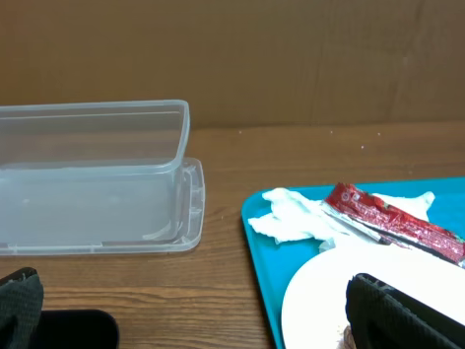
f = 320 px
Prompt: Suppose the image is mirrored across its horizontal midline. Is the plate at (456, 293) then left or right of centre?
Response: right

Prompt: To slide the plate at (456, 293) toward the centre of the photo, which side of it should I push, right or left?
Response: right

